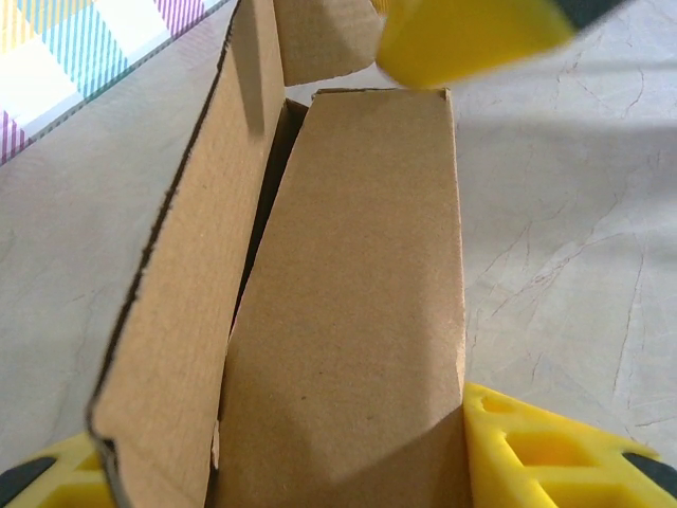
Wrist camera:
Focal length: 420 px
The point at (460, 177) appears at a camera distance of 33.1 centimetres.
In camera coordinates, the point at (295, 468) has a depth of 6.9 centimetres.
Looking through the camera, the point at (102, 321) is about 30.4 centimetres away.
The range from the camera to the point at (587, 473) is 5.8 centimetres.
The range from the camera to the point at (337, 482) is 6.7 centimetres.
